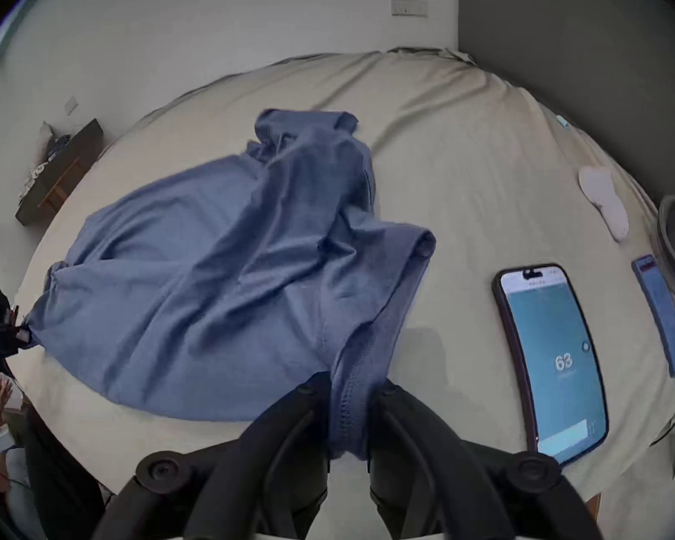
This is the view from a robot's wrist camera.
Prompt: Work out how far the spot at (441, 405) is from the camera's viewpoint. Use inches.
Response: 5.1 in

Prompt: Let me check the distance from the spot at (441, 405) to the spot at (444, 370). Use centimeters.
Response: 2.4 cm

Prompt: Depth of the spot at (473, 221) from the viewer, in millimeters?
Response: 202 mm

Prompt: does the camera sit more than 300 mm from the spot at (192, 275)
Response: no

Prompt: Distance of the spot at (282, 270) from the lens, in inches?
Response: 7.1 in

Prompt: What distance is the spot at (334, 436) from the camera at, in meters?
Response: 0.085 m

